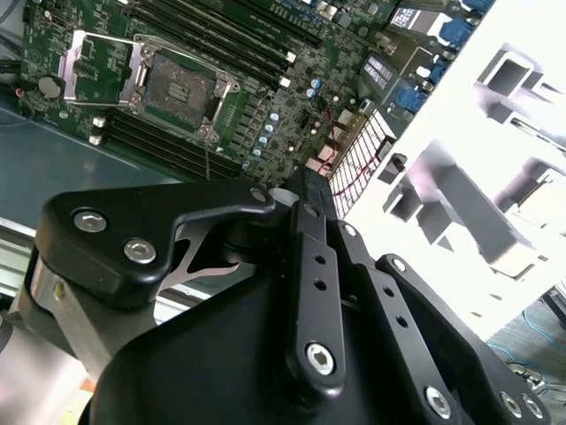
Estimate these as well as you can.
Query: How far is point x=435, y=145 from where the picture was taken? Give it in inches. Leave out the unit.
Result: 14.5
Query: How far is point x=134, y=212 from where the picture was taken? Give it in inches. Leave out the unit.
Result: 3.2
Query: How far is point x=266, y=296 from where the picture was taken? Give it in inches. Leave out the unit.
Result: 3.2
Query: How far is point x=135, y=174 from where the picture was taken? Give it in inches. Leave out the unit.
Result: 14.2
